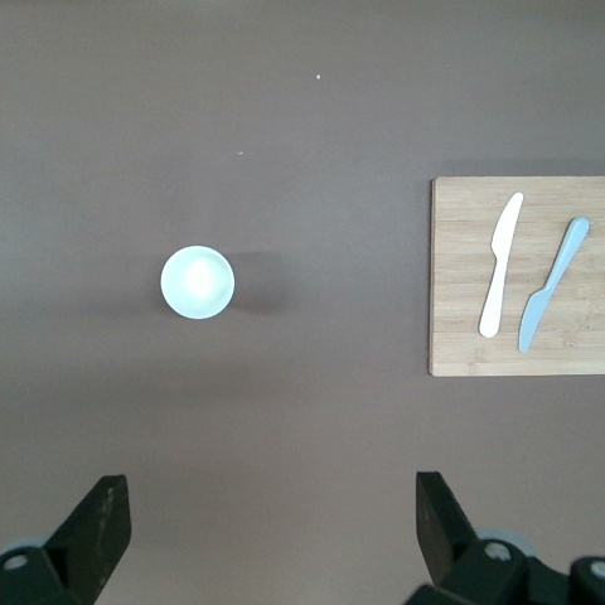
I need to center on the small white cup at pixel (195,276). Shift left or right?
Left
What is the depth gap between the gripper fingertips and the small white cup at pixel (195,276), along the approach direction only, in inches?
13.9 in
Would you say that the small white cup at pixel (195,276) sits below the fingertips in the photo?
No
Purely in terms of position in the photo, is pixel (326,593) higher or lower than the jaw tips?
Lower
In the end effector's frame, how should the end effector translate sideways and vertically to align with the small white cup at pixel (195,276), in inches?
Left: 3.9 in, up: 1.9 in
